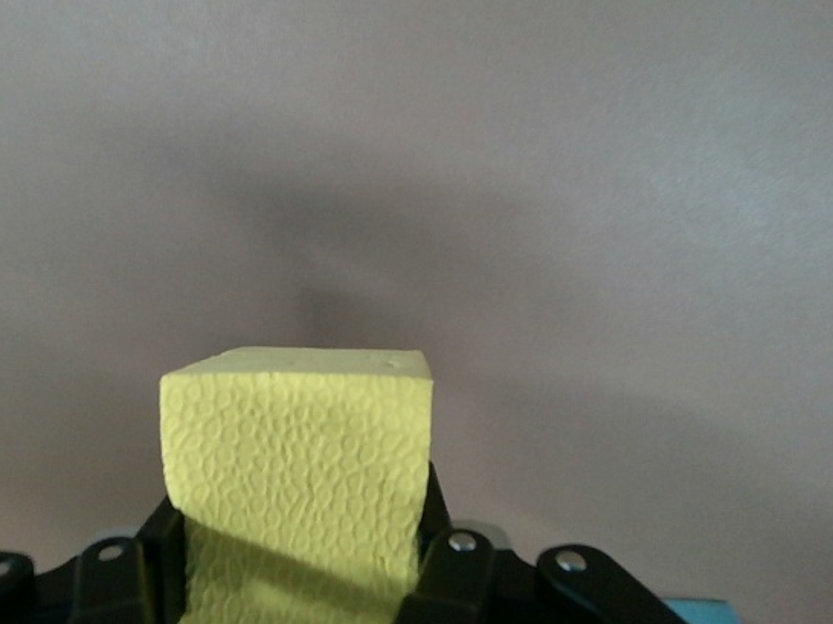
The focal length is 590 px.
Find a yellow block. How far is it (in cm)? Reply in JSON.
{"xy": [295, 447], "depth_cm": 12.2}
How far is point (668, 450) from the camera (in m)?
0.271
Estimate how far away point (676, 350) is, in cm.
26.5
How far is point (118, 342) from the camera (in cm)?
34.8
